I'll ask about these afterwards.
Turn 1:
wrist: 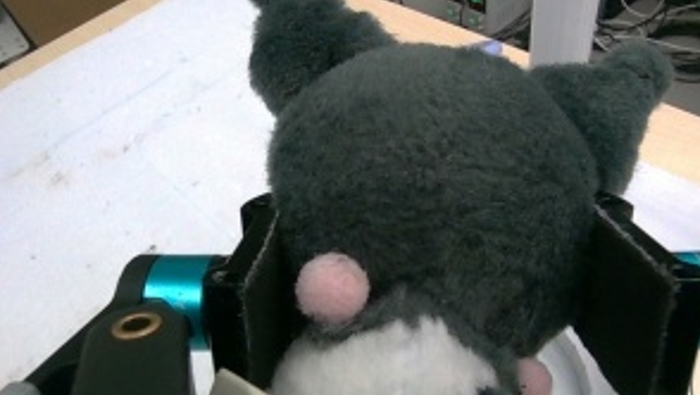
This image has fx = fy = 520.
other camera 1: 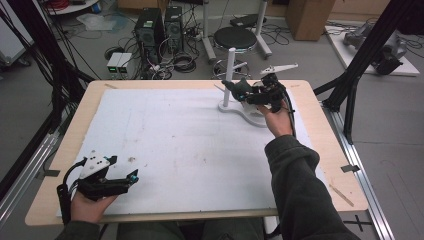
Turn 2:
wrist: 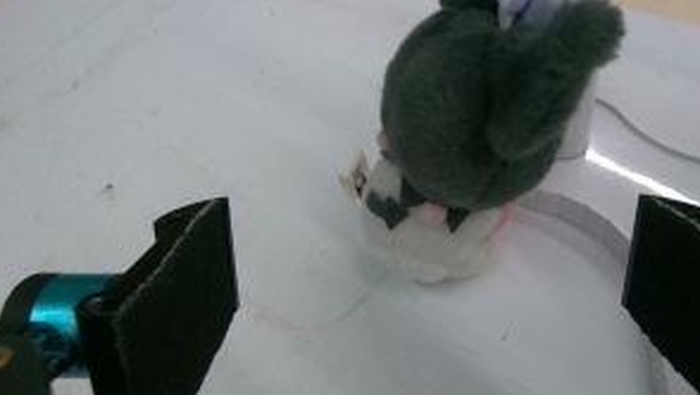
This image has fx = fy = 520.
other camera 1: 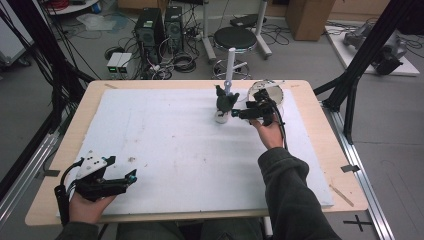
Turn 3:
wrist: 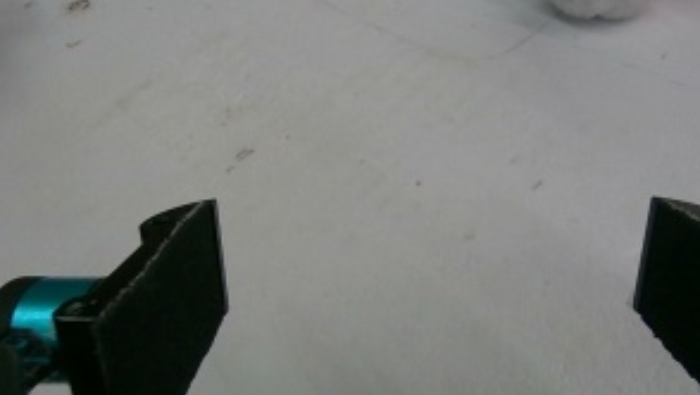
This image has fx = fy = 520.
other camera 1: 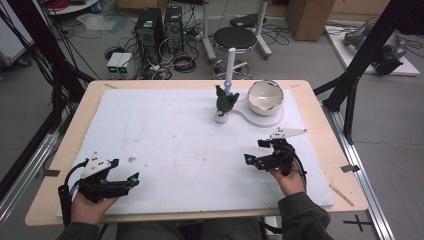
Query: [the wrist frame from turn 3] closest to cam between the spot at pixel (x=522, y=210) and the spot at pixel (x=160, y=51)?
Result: spot at pixel (x=522, y=210)
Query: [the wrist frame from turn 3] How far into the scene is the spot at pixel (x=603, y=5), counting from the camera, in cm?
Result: 22.0
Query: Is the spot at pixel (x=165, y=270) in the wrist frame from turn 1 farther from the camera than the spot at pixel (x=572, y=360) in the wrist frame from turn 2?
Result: no
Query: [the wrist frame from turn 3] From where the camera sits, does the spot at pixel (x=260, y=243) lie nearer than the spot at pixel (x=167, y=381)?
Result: no
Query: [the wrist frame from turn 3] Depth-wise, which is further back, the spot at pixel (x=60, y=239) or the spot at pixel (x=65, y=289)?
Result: spot at pixel (x=60, y=239)
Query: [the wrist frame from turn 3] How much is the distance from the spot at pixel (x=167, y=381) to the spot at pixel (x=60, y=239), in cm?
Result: 18.0
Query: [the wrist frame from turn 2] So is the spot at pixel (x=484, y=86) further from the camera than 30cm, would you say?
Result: no
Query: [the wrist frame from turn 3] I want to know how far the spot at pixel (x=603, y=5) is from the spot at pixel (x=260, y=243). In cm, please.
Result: 17.7
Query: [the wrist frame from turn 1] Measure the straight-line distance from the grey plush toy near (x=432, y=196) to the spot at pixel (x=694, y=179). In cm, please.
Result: 32.1
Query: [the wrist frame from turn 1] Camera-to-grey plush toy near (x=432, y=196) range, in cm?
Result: 7.6
